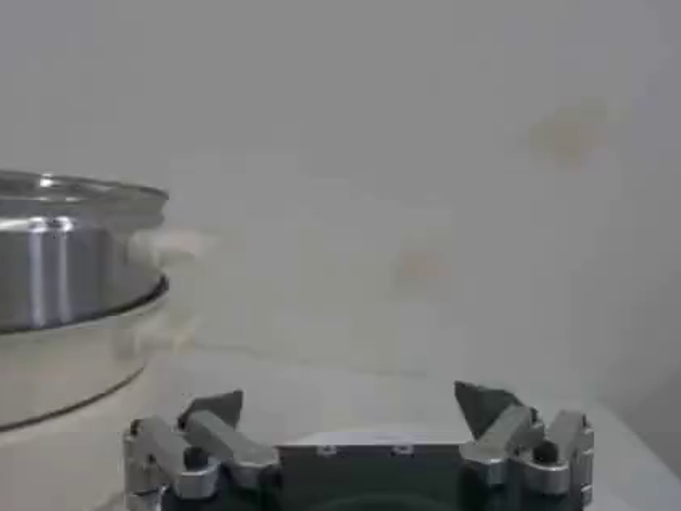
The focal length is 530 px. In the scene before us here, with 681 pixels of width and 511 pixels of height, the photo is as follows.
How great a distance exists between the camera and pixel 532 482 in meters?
0.125

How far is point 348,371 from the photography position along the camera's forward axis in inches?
26.70

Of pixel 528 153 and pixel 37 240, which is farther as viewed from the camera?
pixel 528 153

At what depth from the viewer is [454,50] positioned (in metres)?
0.613

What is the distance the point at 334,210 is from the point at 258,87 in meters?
0.175

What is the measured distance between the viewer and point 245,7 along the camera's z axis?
2.061ft

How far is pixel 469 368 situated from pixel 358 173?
286mm

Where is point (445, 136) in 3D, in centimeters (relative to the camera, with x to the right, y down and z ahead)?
(12.4, -14.0, 63.0)

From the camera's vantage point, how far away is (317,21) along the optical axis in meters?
0.622

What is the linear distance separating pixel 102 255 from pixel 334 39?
419 millimetres

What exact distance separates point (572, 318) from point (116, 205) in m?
0.550

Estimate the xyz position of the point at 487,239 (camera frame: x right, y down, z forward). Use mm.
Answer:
(178, -19, 647)

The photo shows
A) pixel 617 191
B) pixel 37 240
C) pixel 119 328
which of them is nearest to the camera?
pixel 37 240

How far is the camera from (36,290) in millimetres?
288

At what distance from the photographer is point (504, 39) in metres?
0.606

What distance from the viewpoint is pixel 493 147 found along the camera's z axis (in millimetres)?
627

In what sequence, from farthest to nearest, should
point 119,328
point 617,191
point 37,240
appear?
point 617,191 > point 119,328 > point 37,240

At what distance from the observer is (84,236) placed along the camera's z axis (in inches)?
12.02

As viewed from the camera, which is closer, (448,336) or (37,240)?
(37,240)

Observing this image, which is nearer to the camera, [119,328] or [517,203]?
[119,328]

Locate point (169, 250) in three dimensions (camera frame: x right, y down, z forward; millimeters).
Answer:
(-113, -3, 345)

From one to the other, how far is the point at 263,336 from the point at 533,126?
42.3cm

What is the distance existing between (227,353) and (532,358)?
39.4cm
